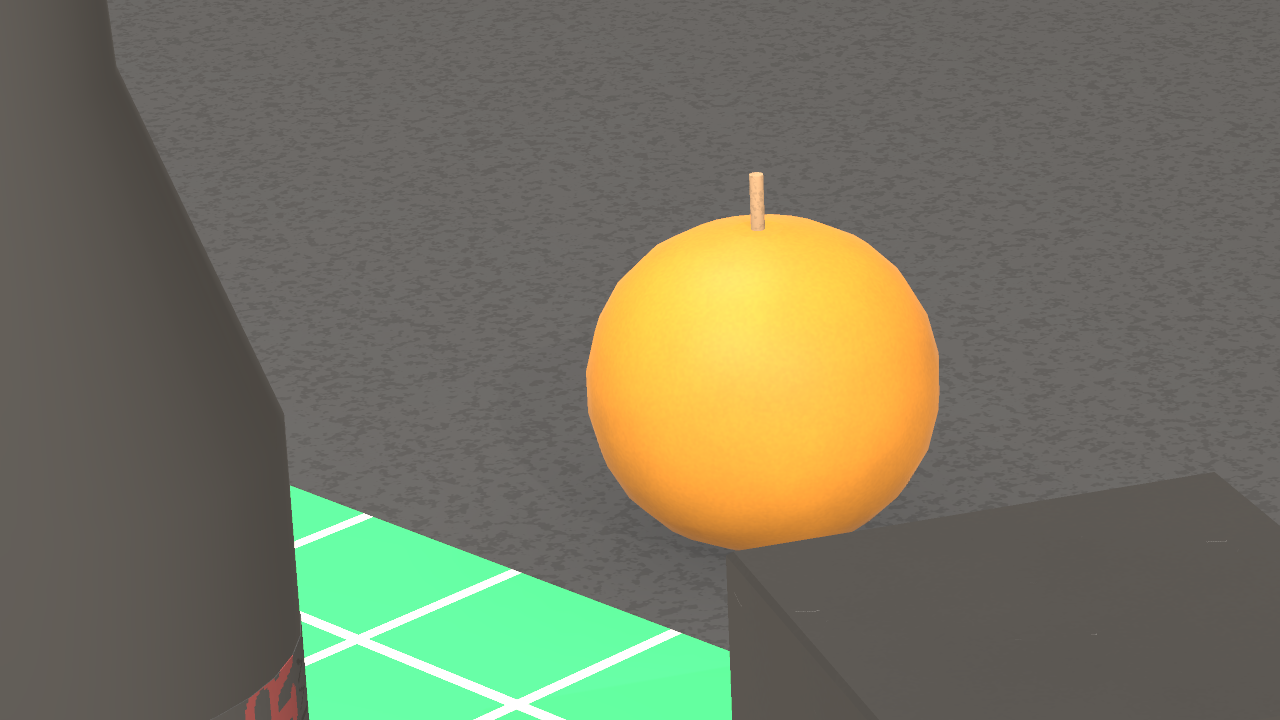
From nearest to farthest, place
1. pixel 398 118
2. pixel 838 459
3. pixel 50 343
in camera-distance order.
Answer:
pixel 50 343
pixel 838 459
pixel 398 118

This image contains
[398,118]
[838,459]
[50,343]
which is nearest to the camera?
[50,343]

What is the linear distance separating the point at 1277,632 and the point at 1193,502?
4.3 cm

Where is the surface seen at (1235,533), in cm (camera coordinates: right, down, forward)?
(7.9, 2.3, 53.4)

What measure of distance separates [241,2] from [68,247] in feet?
2.304

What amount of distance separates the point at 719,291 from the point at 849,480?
1.58 inches

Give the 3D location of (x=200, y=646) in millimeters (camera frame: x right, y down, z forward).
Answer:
(-44, 29, 403)

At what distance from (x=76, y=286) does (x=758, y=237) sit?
0.327 m

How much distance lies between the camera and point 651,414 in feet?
2.300

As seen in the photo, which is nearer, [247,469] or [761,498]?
[247,469]

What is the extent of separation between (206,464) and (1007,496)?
14.31 inches

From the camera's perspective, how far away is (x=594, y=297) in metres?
0.857

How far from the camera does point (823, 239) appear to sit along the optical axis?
2.337 ft

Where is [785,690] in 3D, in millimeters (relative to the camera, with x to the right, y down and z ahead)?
(19, 43, 519)

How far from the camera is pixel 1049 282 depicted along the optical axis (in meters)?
0.854

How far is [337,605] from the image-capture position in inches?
28.03

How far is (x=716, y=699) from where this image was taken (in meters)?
0.670

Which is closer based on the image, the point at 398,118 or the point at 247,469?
the point at 247,469

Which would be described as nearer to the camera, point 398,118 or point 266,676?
point 266,676

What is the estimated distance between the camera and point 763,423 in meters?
0.694

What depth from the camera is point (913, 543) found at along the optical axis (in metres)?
0.536

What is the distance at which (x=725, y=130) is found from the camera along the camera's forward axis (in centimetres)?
96.2
